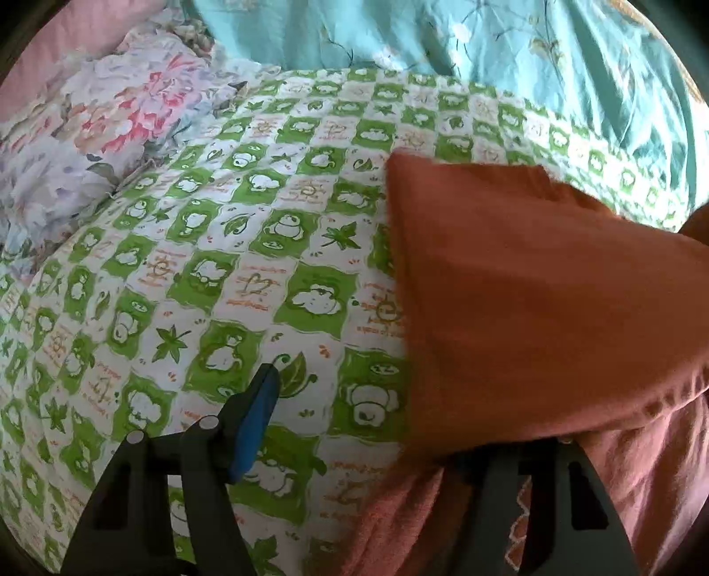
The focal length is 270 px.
As far as I can tell, the surface at column 165, row 297 is fifteen centimetres from the camera.
The depth of the green-and-white checked quilt located at column 265, row 247 is seventeen centimetres.
Weighing the surface at column 383, row 195 against the rust-orange sweater located at column 531, row 301 for camera distance, the nearer is the rust-orange sweater located at column 531, row 301.
Along the camera's viewing axis, the surface at column 516, row 449 is six centimetres out.
The surface at column 198, row 435 and the surface at column 270, row 253 differ in depth, and the closer of them is the surface at column 198, row 435.
